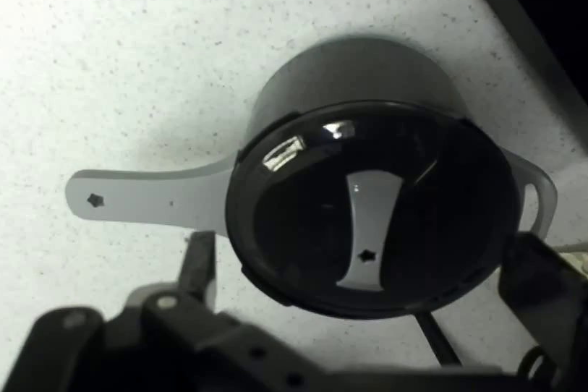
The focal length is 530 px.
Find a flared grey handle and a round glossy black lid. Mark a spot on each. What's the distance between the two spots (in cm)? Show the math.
Flared grey handle: at (369, 228), depth ≈ 19.8 cm
Round glossy black lid: at (307, 216), depth ≈ 20.1 cm
Difference in the image plane ≈ 2.3 cm
Depth difference = 20.1 - 19.8 = 0.3 cm
Distance = √(difference in the image plane² + depth difference²) = √(2.3² + 0.3²) = 2.3 cm
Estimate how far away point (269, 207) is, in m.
0.203
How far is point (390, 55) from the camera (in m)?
0.225
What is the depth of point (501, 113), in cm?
26.6
